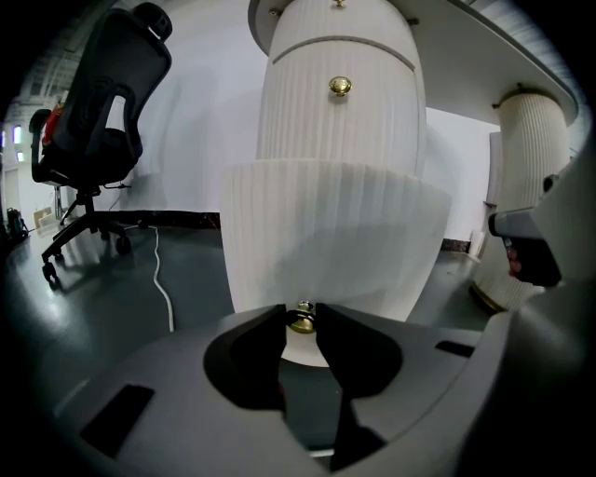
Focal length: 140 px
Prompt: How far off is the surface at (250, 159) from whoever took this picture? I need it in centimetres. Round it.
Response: 55 cm

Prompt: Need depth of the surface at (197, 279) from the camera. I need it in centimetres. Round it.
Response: 33 cm

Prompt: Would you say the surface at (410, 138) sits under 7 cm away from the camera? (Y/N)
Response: N

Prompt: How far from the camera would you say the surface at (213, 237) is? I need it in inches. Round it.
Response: 23 in

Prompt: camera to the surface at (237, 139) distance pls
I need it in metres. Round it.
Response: 0.51 m

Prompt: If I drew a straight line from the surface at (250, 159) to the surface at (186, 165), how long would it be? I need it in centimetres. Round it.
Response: 36 cm

